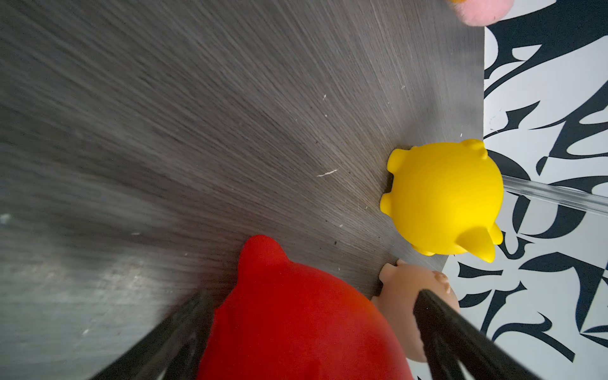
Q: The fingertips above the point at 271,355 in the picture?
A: yes
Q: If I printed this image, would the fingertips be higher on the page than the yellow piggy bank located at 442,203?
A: no
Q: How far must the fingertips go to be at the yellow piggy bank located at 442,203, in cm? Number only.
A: 16.0
